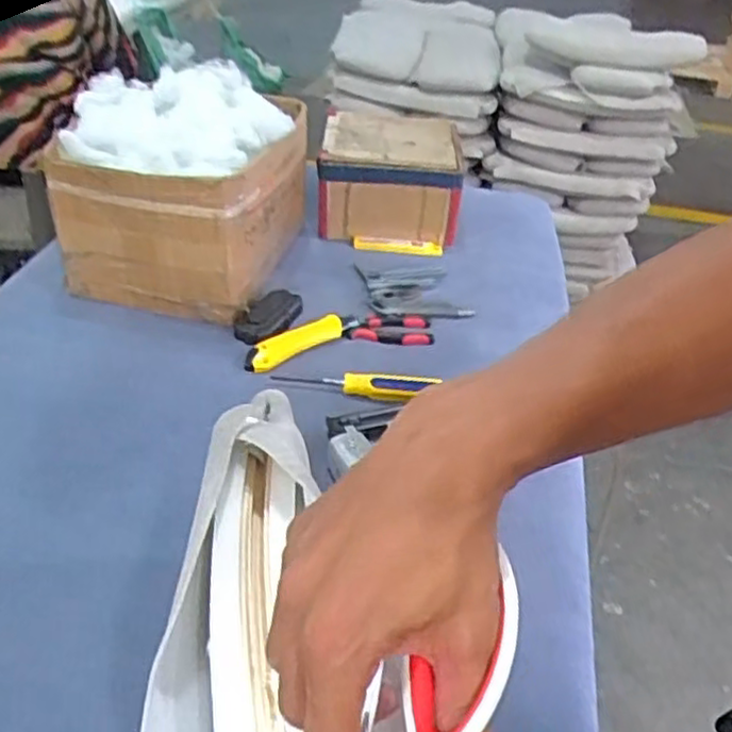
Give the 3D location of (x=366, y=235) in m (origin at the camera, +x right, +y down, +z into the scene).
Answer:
(0.001, -0.200, 1.169)

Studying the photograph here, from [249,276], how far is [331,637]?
2.422ft

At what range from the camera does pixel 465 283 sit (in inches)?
42.18

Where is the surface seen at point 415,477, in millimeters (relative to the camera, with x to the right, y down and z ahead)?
(19, 42, 290)

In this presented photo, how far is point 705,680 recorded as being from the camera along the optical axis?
150.0 cm

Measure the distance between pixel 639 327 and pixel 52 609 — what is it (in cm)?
53.0

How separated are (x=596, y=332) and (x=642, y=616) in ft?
4.704

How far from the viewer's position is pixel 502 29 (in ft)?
6.924

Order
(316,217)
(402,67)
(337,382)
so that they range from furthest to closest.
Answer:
(402,67) → (316,217) → (337,382)

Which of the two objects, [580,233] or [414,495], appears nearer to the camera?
[414,495]

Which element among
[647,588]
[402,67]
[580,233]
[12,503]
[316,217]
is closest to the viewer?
[12,503]

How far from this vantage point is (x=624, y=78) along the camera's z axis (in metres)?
1.780

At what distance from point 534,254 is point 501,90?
99.2 cm

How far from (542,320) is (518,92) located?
840 millimetres

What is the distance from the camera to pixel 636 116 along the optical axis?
1.842 meters

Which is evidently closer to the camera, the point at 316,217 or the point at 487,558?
the point at 487,558

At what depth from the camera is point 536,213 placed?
1.228 meters

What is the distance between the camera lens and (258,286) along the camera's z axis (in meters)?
0.985

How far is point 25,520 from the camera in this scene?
0.687 metres

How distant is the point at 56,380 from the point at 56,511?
0.218 meters

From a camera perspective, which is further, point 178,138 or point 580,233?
point 580,233

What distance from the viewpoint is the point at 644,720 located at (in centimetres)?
143.6

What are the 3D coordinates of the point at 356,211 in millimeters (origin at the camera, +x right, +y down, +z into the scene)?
(-14, -232, 1141)
